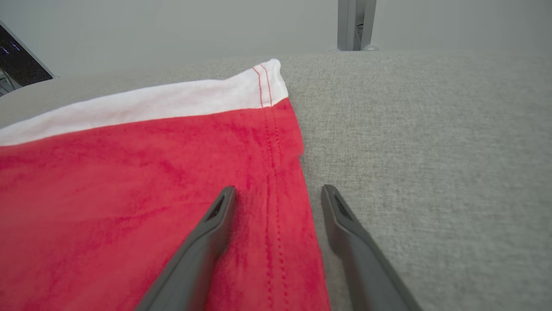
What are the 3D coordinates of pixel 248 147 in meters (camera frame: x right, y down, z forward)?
(-0.016, -0.014, 0.122)

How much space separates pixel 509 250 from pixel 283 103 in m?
0.13

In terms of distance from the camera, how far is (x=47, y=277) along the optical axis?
3.57 inches

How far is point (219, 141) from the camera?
0.426 ft

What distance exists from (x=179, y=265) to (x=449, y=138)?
0.436ft

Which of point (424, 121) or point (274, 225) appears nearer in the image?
point (274, 225)

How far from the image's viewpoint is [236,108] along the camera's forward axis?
146 mm

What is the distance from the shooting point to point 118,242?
3.86 inches

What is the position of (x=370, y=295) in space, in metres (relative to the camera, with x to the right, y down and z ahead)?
(0.026, 0.034, 0.059)

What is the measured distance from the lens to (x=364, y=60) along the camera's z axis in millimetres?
170

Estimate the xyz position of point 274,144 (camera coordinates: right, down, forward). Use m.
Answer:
(-0.001, -0.016, 0.119)

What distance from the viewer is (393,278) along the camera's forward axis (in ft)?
0.20

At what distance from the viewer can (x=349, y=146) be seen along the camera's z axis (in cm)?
11.4

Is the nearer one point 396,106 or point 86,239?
point 86,239

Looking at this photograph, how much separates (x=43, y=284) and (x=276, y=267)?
10.5cm

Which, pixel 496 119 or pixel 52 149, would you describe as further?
pixel 52 149

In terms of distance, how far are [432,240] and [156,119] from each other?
0.567 ft

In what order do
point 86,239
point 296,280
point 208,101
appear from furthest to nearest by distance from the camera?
point 208,101, point 86,239, point 296,280

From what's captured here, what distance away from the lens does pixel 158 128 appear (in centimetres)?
14.5

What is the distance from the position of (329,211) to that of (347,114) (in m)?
0.07

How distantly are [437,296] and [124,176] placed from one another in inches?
6.24

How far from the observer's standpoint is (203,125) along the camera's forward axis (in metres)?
0.14

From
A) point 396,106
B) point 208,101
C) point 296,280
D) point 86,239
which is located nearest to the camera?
point 296,280
